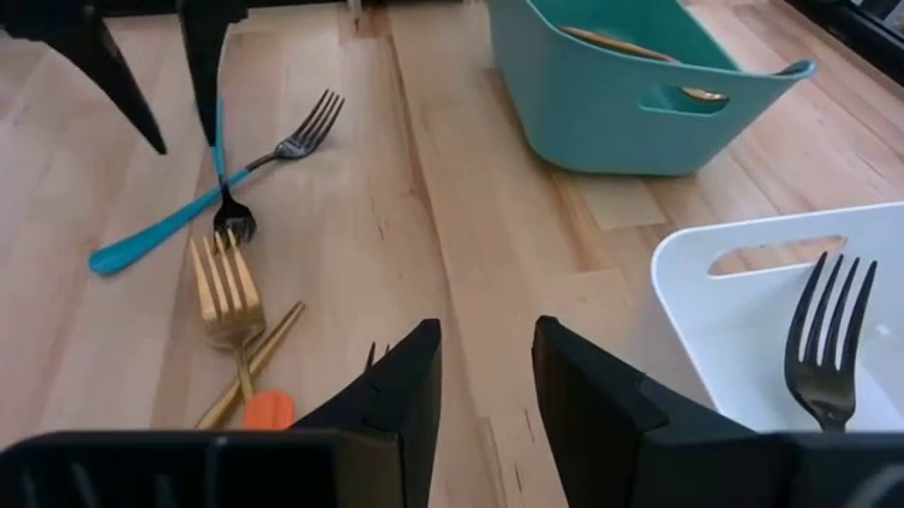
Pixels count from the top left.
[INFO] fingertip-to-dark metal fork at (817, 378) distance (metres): 0.160
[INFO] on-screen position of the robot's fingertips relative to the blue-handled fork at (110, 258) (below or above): below
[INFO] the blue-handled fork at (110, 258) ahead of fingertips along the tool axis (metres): 0.128
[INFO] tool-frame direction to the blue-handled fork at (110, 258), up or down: down
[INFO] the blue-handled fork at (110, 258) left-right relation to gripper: left
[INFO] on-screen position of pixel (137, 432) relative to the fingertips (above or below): below
